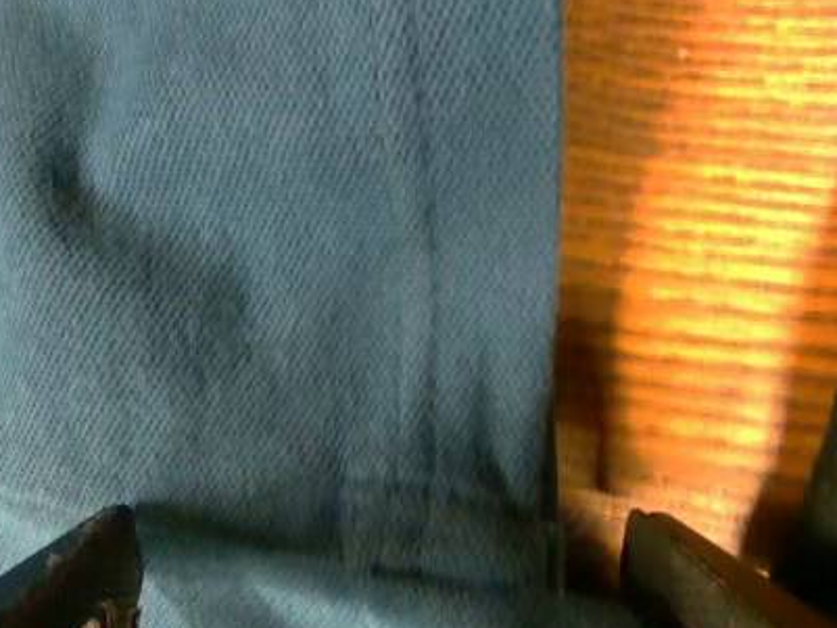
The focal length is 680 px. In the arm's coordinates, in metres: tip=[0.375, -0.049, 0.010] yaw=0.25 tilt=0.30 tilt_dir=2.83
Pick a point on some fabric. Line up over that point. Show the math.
Fabric: at (149, 151)
Spot straight below the gripper: (406, 517)
Gap right in the picture ≈ -0.041 m
Gap up in the picture ≈ 0.053 m
Picture right, in the arm's axes = (cos(yaw), sin(yaw)) = (cos(0.25), sin(0.25)) = (0.969, 0.247)
Picture up, in the arm's axes = (-sin(yaw), cos(yaw)) = (-0.247, 0.969)
Move = gap right * picture right + gap up * picture up = -0.041 * (0.969, 0.247) + 0.053 * (-0.247, 0.969) = (-0.053, 0.041) m
Goal = tip + move = (0.375, -0.049) + (-0.053, 0.041) = (0.322, -0.008) m
Distance to move = sqrt((-0.053)^2 + 0.041^2) = 0.067 m
Already lined up (within 0.02 m)? 0.067 >= 0.02, so no
